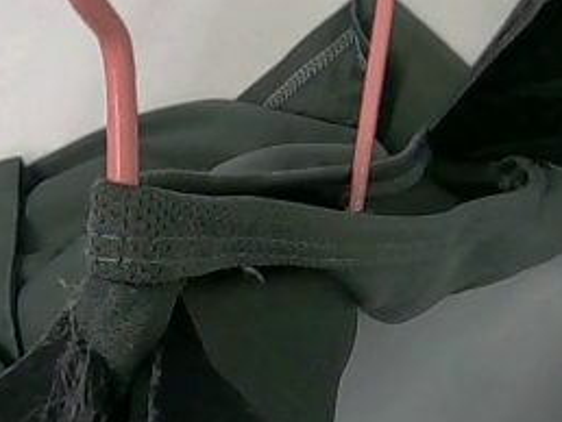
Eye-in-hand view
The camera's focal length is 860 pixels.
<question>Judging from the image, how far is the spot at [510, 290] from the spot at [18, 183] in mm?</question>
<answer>245 millimeters</answer>
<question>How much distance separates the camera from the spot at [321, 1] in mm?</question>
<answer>440 millimeters</answer>
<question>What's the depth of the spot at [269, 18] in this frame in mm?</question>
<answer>444 millimeters</answer>
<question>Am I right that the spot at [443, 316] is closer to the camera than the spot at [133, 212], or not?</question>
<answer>no</answer>
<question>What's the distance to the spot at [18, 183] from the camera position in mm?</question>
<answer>432 millimeters</answer>
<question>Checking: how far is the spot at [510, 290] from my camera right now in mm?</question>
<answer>401 millimeters</answer>
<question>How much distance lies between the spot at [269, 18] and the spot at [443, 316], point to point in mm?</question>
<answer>172 millimeters</answer>
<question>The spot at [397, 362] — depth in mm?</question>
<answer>405 millimeters</answer>
